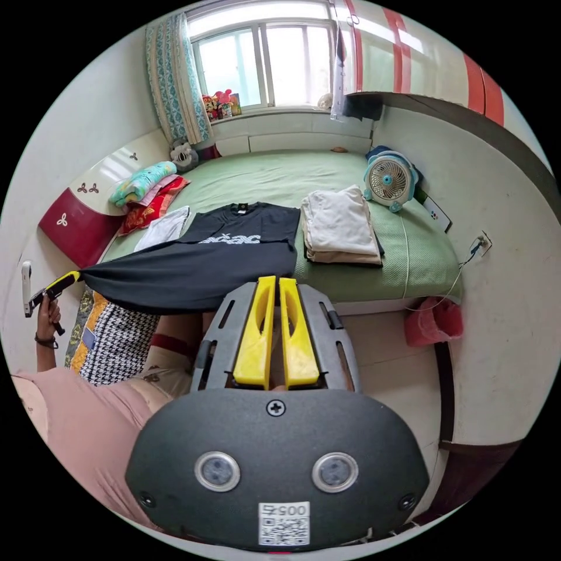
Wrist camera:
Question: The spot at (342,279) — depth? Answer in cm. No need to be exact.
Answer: 51

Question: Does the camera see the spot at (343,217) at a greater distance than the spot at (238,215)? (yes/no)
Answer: no

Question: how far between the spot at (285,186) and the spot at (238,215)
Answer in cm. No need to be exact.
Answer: 34

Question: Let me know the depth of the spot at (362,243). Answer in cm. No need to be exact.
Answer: 46

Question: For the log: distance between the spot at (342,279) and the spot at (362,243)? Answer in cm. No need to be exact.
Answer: 13

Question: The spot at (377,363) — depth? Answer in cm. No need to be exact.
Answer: 71

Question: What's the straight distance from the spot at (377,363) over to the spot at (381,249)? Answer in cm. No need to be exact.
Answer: 60

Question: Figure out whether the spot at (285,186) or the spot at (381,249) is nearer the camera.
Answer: spot at (381,249)

